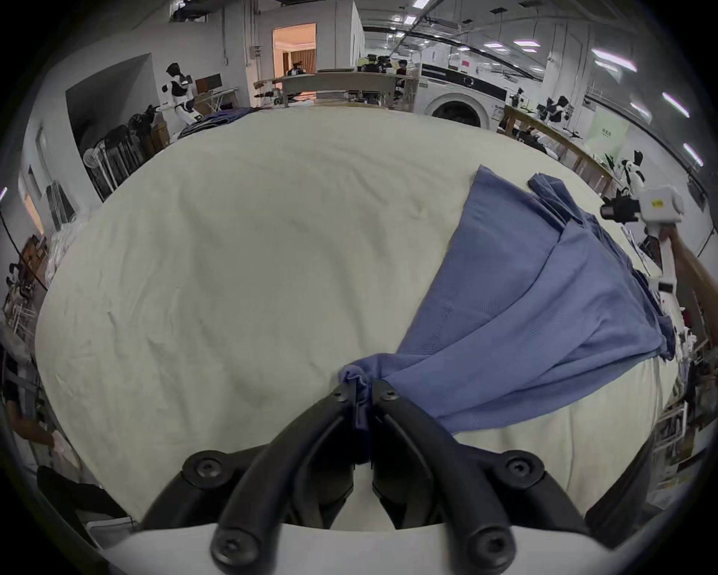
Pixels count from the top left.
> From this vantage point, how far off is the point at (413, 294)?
14.7cm
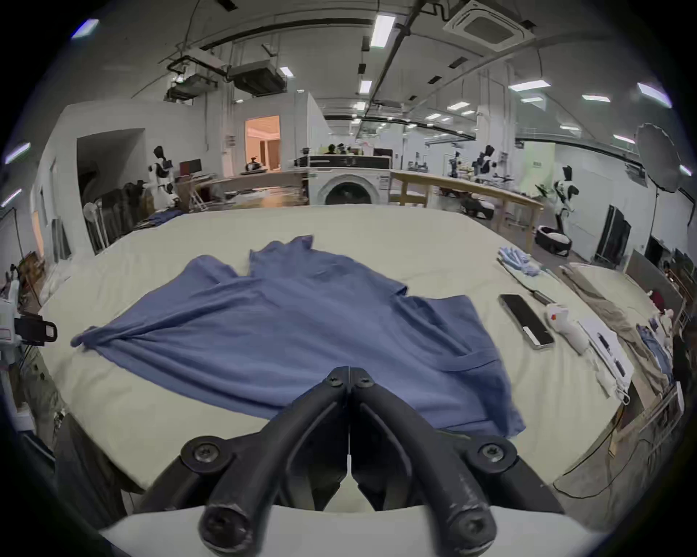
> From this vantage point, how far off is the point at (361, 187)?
139.0cm
